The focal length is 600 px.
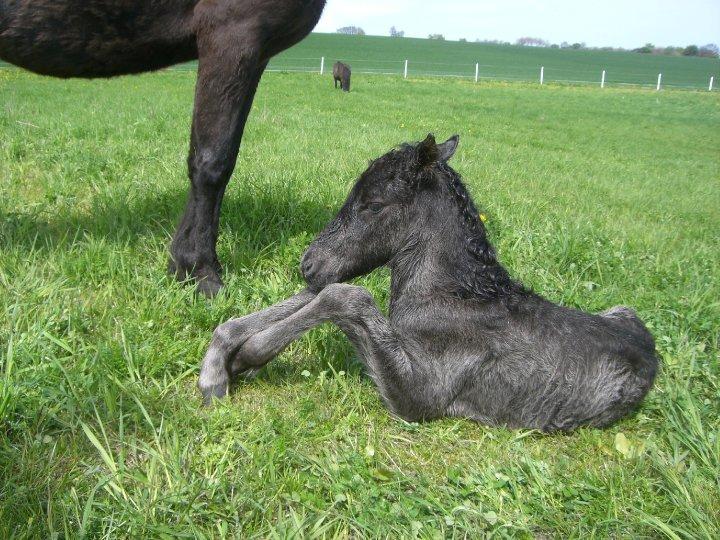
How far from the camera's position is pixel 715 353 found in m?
3.47

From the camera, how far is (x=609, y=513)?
2172 millimetres

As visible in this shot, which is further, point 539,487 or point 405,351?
point 405,351

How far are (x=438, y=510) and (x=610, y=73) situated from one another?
198 feet

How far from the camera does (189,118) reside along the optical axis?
10.0 metres

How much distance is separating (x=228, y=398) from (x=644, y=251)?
4.02 meters

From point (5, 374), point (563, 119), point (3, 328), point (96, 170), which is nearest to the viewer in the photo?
point (5, 374)

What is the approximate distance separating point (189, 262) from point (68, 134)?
4830mm

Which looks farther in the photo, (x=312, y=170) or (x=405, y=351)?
(x=312, y=170)

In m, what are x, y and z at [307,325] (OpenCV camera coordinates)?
(-0.25, 0.26, 2.81)

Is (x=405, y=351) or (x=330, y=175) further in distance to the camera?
(x=330, y=175)

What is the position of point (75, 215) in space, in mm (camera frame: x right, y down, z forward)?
(-2171, -416, 4566)

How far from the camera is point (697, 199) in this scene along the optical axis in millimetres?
9336

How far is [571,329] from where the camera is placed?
3.04m

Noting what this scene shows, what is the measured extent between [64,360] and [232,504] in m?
1.20

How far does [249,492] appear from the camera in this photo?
6.88ft

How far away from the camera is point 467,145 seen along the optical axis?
1109 centimetres

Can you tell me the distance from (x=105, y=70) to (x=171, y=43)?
1.38 ft

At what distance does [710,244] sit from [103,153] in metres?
6.57

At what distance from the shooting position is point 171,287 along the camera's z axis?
3.51 metres

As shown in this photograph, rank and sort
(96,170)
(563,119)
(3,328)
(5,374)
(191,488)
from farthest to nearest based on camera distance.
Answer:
(563,119), (96,170), (3,328), (5,374), (191,488)

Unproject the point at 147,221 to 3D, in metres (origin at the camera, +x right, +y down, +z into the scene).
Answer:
(-1.61, -0.37, 4.52)

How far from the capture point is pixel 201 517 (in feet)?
6.58
